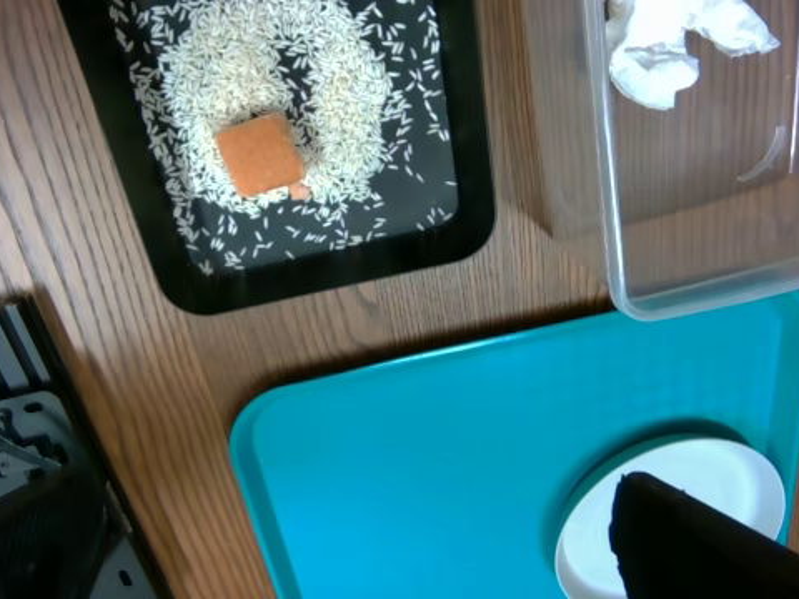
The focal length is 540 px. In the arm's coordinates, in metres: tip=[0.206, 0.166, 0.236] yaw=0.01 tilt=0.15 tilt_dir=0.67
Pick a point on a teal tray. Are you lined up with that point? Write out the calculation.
Teal tray: pixel (413, 458)
Where the gripper would land: (309, 212)
Gap right in the picture ≈ 0.071 m
Gap up in the picture ≈ -0.182 m
Picture right, in the arm's axes = (cos(yaw), sin(yaw)) = (cos(0.01), sin(0.01)) = (1.000, 0.010)
Picture up, in the arm's axes = (-sin(yaw), cos(yaw)) = (-0.010, 1.000)
Move = gap right × picture right + gap up × picture up = 0.071 × (1.000, 0.010) + (-0.182) × (-0.010, 1.000) = (0.073, -0.181) m
Target = tip + move = (0.206, 0.166) + (0.073, -0.181) = (0.279, -0.015) m
Length of the move = √(0.073² + (-0.181)²) = 0.195 m
Lined up (within 0.02 m)? 0.195 ≥ 0.02, so no
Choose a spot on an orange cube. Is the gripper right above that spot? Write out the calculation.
Orange cube: pixel (258, 150)
Where the gripper would land: (309, 212)
Gap right in the picture ≈ -0.026 m
Gap up in the picture ≈ 0.037 m
Picture right, in the arm's axes = (cos(yaw), sin(yaw)) = (cos(0.01), sin(0.01)) = (1.000, 0.010)
Picture up, in the arm's axes = (-sin(yaw), cos(yaw)) = (-0.010, 1.000)
Move = gap right × picture right + gap up × picture up = -0.026 × (1.000, 0.010) + 0.037 × (-0.010, 1.000) = (-0.026, 0.037) m
Target = tip + move = (0.206, 0.166) + (-0.026, 0.037) = (0.180, 0.203) m
Length of the move = √((-0.026)² + 0.037²) = 0.045 m
Lined up (within 0.02 m)? 0.045 ≥ 0.02, so no
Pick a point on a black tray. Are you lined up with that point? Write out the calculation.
Black tray: pixel (228, 290)
Where the gripper would land: (309, 212)
Gap right in the picture ≈ -0.049 m
Gap up in the picture ≈ -0.046 m
Picture right, in the arm's axes = (cos(yaw), sin(yaw)) = (cos(0.01), sin(0.01)) = (1.000, 0.010)
Picture up, in the arm's axes = (-sin(yaw), cos(yaw)) = (-0.010, 1.000)
Move = gap right × picture right + gap up × picture up = -0.049 × (1.000, 0.010) + (-0.046) × (-0.010, 1.000) = (-0.049, -0.046) m
Target = tip + move = (0.206, 0.166) + (-0.049, -0.046) = (0.157, 0.120) m
Length of the move = √((-0.049)² + (-0.046)²) = 0.067 m
Lined up (within 0.02 m)? 0.067 ≥ 0.02, so no
